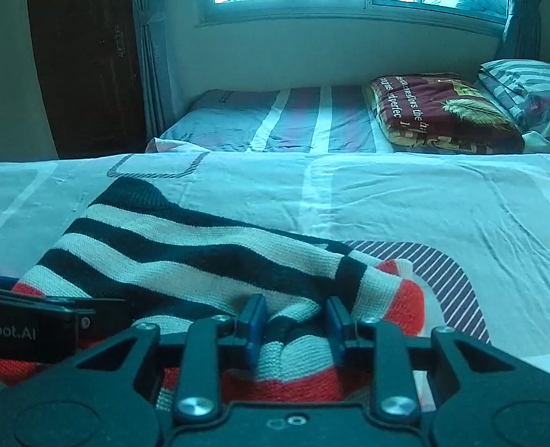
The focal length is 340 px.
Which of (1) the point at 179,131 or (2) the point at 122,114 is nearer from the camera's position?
(1) the point at 179,131

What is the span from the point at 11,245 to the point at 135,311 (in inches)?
8.79

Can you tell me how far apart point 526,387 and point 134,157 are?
41.0 cm

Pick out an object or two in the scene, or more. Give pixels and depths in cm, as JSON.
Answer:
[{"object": "garment", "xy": [196, 255], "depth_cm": 16.6}, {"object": "dark wardrobe", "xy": [81, 44], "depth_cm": 161.1}, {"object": "folded maroon blanket", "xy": [441, 113], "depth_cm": 96.6}, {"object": "pale patterned sheet", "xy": [491, 237], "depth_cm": 21.8}]

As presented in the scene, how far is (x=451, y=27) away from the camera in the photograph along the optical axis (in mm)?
1355

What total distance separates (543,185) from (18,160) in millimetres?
2518

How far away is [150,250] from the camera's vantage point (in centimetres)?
17.3

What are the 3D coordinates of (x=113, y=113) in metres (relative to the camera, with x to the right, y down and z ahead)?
(-0.994, -0.665, 1.853)

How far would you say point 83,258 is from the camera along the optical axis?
0.532 ft

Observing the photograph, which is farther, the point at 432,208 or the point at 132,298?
the point at 432,208

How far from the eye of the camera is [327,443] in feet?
0.159

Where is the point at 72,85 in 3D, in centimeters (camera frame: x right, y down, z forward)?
(-129.3, -86.2, 176.9)

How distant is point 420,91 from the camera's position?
1111mm

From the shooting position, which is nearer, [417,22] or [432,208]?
[432,208]

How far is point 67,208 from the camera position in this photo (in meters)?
0.301

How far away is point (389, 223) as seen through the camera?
0.245m

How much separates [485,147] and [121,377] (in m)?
1.170

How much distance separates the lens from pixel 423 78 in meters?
1.244
